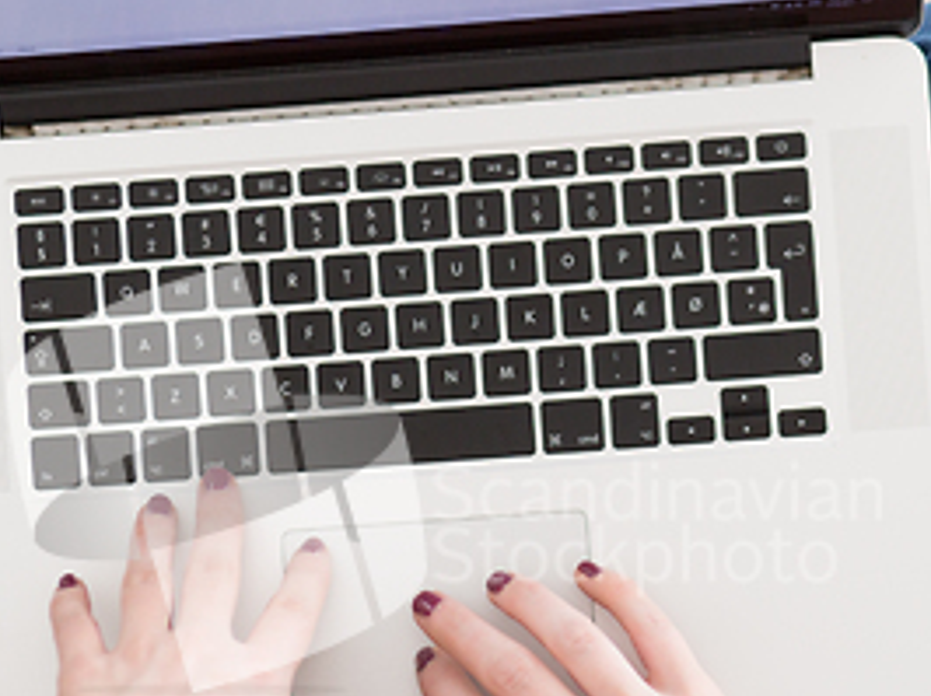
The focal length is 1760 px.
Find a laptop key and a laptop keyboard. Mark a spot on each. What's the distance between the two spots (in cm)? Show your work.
Laptop key: at (400, 431), depth ≈ 60.6 cm
Laptop keyboard: at (421, 309), depth ≈ 60.8 cm
Gap in the image plane ≈ 4.3 cm
Depth gap = 60.8 − 60.6 = 0.2 cm
Total distance = √(gap in the image plane² + depth gap²) = √(4.3² + 0.2²) = 4.3 cm
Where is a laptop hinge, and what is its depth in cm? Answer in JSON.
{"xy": [397, 78], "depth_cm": 60.8}
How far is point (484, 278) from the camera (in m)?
0.607
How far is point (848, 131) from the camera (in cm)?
60.5
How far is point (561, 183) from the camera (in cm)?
60.8
